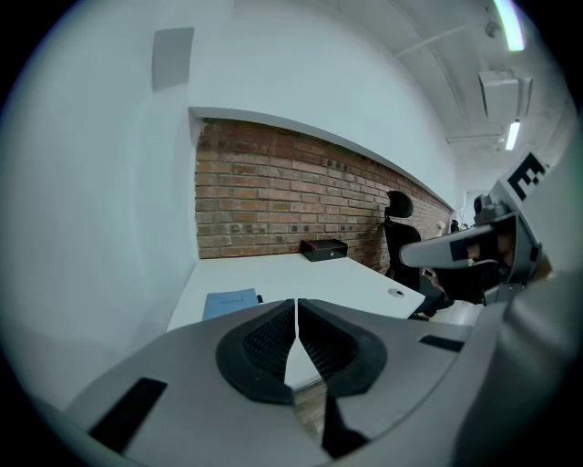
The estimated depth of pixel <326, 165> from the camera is 79 centimetres.
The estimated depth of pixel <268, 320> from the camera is 7 centimetres.
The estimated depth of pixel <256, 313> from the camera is 8 centimetres.
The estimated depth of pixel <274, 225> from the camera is 73 centimetres.
